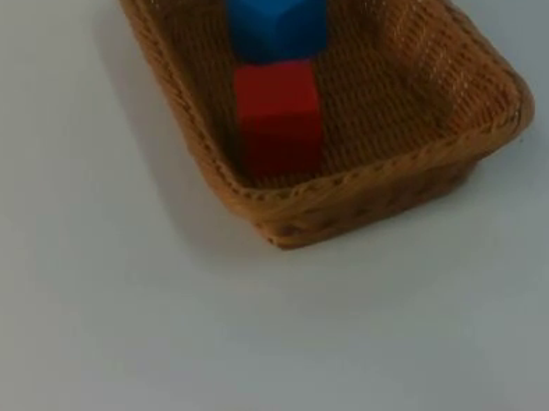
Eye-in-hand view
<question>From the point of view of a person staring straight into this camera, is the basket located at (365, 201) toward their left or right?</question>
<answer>left</answer>
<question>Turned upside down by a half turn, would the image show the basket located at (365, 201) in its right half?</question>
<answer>no</answer>
